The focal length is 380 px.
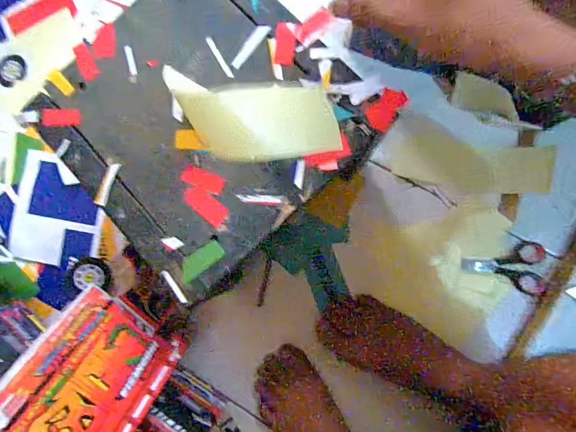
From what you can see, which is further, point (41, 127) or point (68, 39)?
point (68, 39)

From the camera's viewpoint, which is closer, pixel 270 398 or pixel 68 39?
pixel 270 398

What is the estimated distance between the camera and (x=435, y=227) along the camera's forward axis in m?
0.561

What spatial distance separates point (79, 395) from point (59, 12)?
0.592 m

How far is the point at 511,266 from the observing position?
54.1cm

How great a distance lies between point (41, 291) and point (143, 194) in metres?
0.335

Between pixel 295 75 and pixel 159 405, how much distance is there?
38.9 cm

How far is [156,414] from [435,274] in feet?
1.327

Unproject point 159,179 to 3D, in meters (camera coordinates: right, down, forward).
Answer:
(-0.128, -0.037, 0.368)

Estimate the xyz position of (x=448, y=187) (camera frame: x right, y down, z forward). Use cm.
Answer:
(22.1, -3.9, 55.5)

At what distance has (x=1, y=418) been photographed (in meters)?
0.323

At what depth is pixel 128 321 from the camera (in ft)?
1.378

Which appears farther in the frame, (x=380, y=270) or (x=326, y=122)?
(x=380, y=270)

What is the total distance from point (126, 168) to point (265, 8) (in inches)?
8.31

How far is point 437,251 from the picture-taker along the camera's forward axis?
22.06 inches

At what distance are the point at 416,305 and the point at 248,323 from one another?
0.236m

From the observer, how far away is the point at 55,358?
36.5cm

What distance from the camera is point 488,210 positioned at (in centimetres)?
54.6

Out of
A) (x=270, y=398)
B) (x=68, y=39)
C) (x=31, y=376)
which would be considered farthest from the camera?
(x=68, y=39)

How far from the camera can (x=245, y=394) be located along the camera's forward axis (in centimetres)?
54.7

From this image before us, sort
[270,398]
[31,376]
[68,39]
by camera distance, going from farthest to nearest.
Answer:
[68,39], [270,398], [31,376]

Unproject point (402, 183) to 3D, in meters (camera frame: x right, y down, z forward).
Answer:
(0.160, -0.047, 0.559)

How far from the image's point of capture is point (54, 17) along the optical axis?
0.596 m
